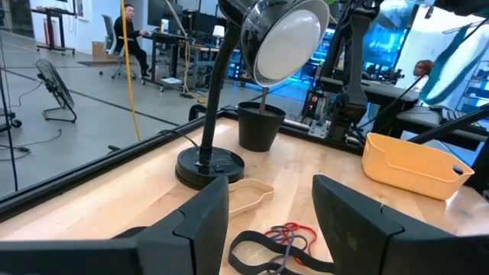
From the viewpoint of this photo, the lamp at (279, 26) is 11.1 inches away.
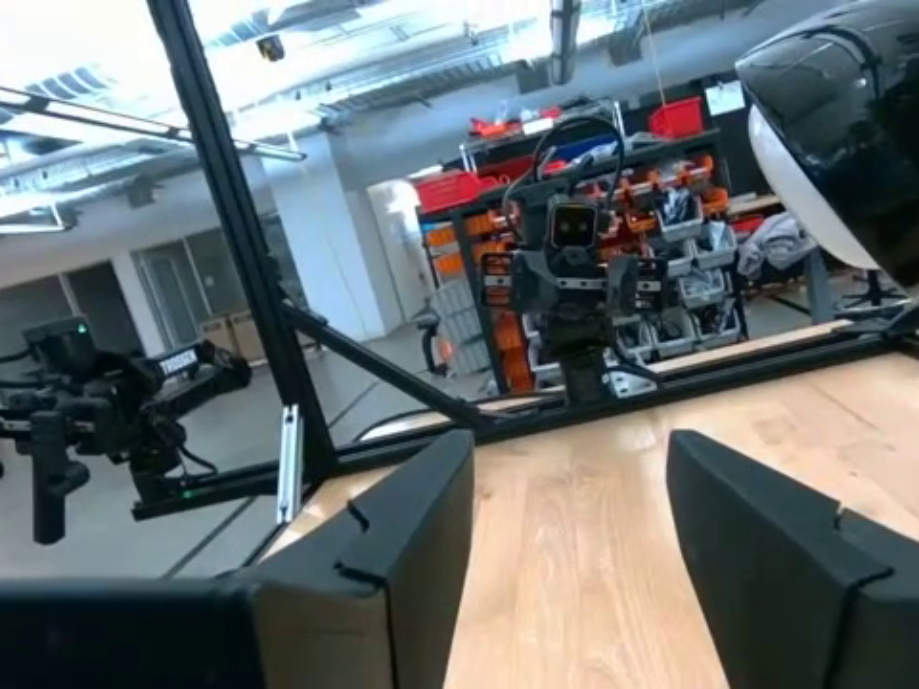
From the viewpoint of this photo, the lamp at (912, 92) is 8.5 inches away.
